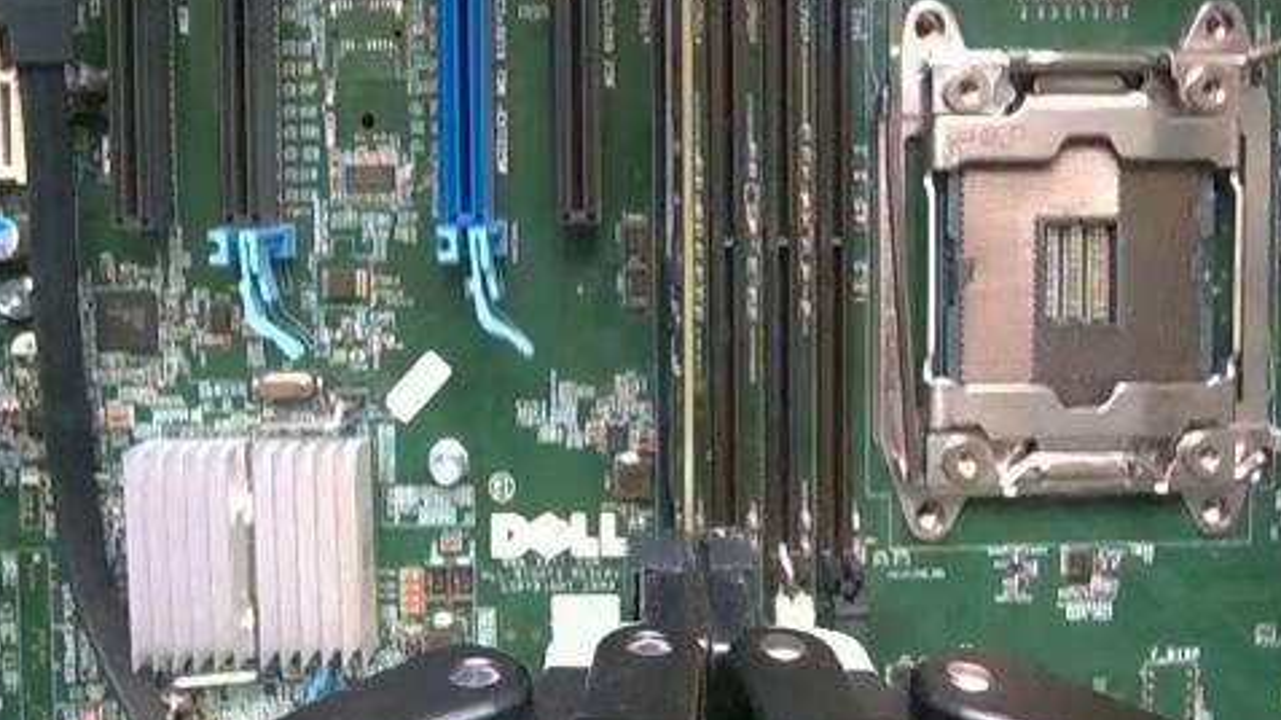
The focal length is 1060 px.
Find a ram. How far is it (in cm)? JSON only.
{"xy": [688, 170], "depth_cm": 19.6}
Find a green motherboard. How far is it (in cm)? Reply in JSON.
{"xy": [380, 90], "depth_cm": 20.0}
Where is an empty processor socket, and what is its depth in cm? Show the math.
Pixel: (1078, 264)
Endpoints: (1070, 54), (1079, 495)
Size in the image = √((1079 - 1070)² + (495 - 54)²) = 441 px
Actual size ≈ 8.3 cm
Depth = focal length · actual size / size in the image = 1060 · 8.3 / 441 = 20.0 cm
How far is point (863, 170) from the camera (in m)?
0.201
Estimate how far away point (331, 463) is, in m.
0.193
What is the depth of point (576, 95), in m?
0.197
